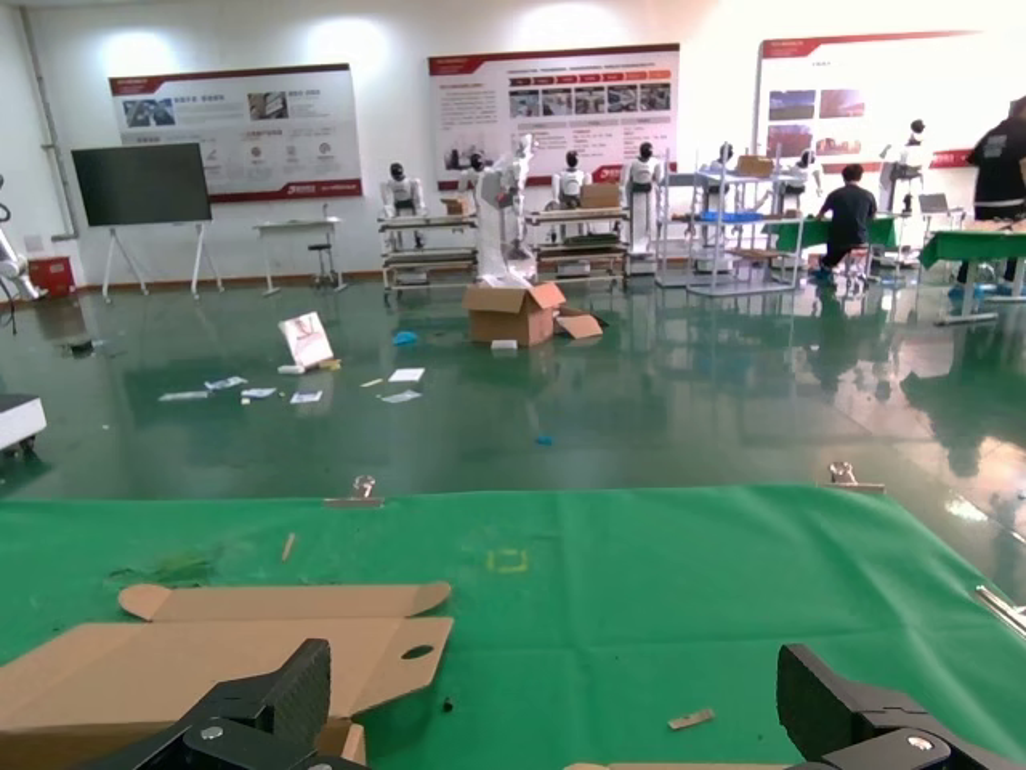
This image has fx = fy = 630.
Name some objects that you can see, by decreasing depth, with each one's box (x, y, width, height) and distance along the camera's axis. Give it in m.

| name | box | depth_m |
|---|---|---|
| white humanoid robot | [382, 162, 44, 88] | 7.038 |
| white humanoid robot | [620, 141, 44, 133] | 6.862 |
| black display screen | [72, 143, 140, 83] | 6.833 |
| white metal rack | [656, 159, 149, 138] | 6.824 |
| framed wall poster | [109, 64, 253, 138] | 6.807 |
| white metal rack | [526, 207, 101, 80] | 6.782 |
| framed wall poster | [428, 45, 252, 144] | 6.772 |
| red box | [29, 257, 46, 40] | 6.747 |
| white metal rack | [378, 215, 98, 88] | 6.722 |
| framed wall poster | [753, 32, 273, 140] | 6.367 |
| white humanoid robot | [879, 119, 52, 96] | 6.359 |
| white humanoid robot | [476, 135, 61, 151] | 5.875 |
| open brown cardboard box | [463, 282, 103, 64] | 4.331 |
| metal binder clip | [324, 475, 59, 34] | 0.803 |
| open brown cardboard box | [0, 584, 452, 186] | 0.430 |

